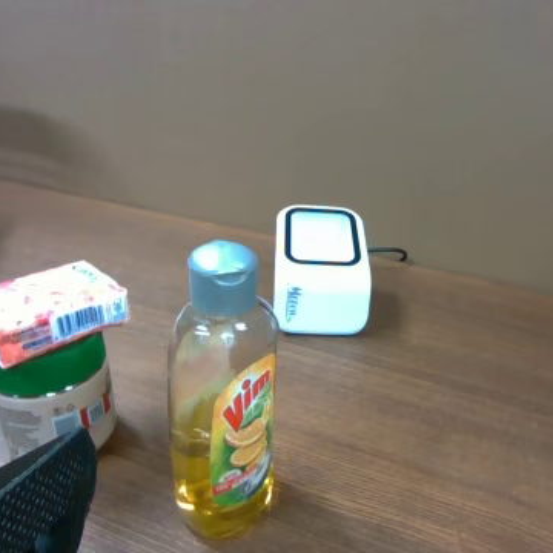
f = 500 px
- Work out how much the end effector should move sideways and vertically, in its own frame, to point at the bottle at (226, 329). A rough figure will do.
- Left by 5 centimetres; down by 5 centimetres
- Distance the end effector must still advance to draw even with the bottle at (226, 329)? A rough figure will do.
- About 13 centimetres
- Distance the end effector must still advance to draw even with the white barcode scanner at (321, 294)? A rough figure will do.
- About 33 centimetres
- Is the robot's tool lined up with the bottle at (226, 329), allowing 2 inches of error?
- No
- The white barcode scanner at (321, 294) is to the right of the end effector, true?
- No
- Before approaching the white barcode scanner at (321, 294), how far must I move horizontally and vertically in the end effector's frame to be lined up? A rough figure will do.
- Left by 2 centimetres; down by 13 centimetres
